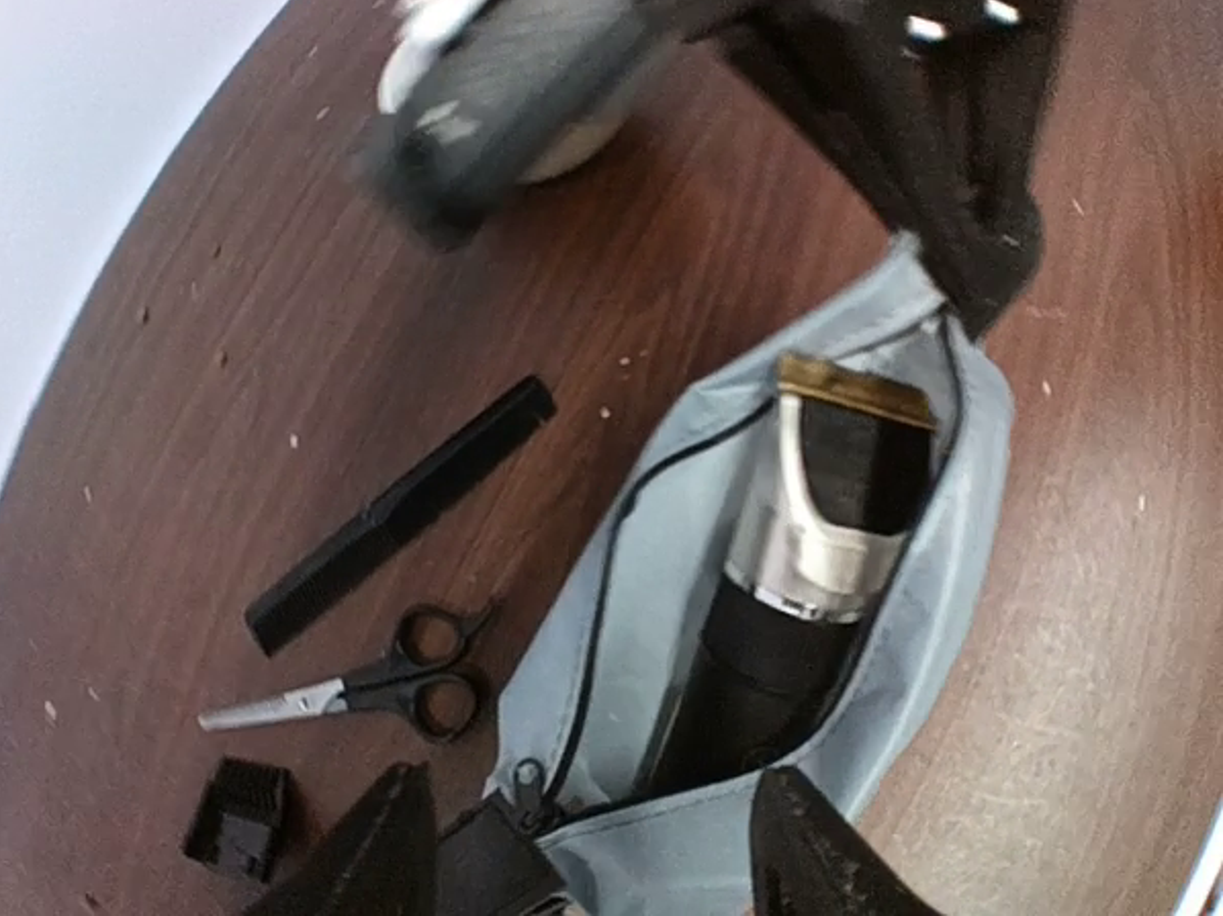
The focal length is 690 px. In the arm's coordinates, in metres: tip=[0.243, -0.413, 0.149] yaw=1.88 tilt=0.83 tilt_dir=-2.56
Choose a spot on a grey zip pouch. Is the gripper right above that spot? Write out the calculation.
Grey zip pouch: at (598, 679)
Going straight down, the gripper lands at: (681, 757)
Gap right in the image ≈ -0.018 m
Gap up in the image ≈ 0.020 m
Image right, in the arm's axes = (cos(yaw), sin(yaw)) = (cos(1.88), sin(1.88)) = (-0.304, 0.953)
Image up, in the arm's axes = (-sin(yaw), cos(yaw)) = (-0.953, -0.304)
Move = gap right × image right + gap up × image up = -0.018 × (-0.304, 0.953) + 0.020 × (-0.953, -0.304) = (-0.014, -0.023) m
Target = tip + move = (0.243, -0.413) + (-0.014, -0.023) = (0.229, -0.436) m
Distance to move = √((-0.014)² + (-0.023)²) = 0.027 m
Lined up (within 0.02 m)? 0.027 ≥ 0.02, so no
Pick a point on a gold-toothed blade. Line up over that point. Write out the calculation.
Gold-toothed blade: at (817, 379)
Going straight down, the gripper lands at: (681, 757)
Gap right in the image ≈ 0.040 m
Gap up in the image ≈ 0.086 m
Image right, in the arm's axes = (cos(yaw), sin(yaw)) = (cos(1.88), sin(1.88)) = (-0.304, 0.953)
Image up, in the arm's axes = (-sin(yaw), cos(yaw)) = (-0.953, -0.304)
Move = gap right × image right + gap up × image up = 0.040 × (-0.304, 0.953) + 0.086 × (-0.953, -0.304) = (-0.094, 0.012) m
Target = tip + move = (0.243, -0.413) + (-0.094, 0.012) = (0.149, -0.401) m
Distance to move = √((-0.094)² + 0.012²) = 0.095 m
Lined up before moving (within 0.02 m)? 0.095 ≥ 0.02, so no
